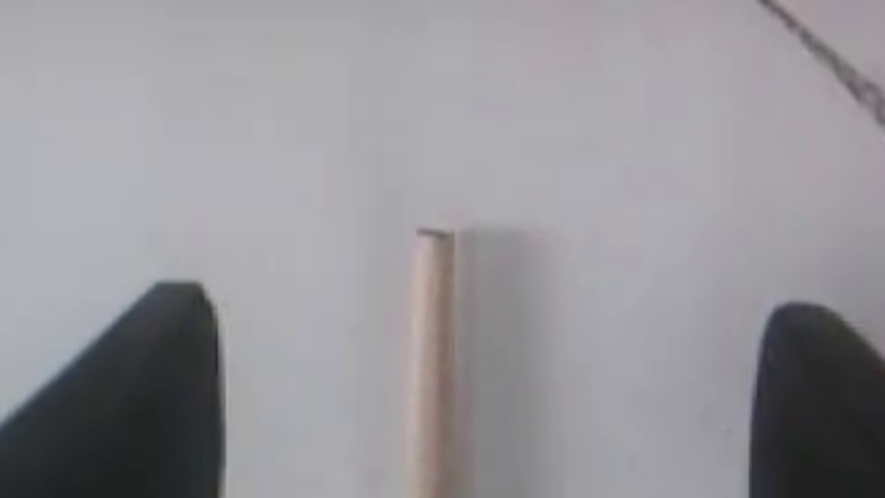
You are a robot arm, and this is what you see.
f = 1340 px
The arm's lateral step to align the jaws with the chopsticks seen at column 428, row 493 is 9 mm to the left.
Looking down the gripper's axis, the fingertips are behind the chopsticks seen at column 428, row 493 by 40 mm.
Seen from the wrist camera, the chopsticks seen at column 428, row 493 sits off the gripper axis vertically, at 32 mm down.
